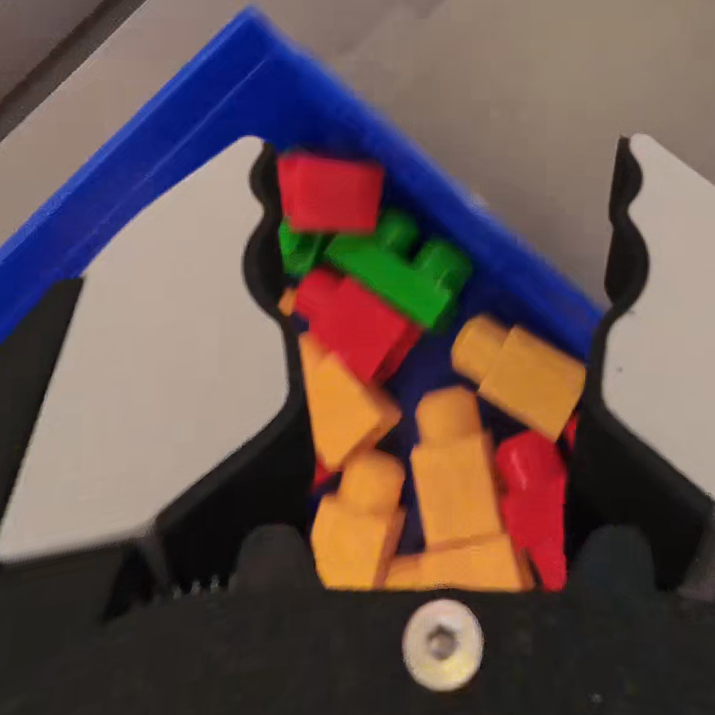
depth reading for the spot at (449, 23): 33.0 centimetres
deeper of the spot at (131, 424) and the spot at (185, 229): the spot at (185, 229)
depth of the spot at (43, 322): 9.0 centimetres
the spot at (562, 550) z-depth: 28.0 centimetres
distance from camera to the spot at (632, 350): 7.6 centimetres
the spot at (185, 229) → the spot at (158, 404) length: 3.2 centimetres
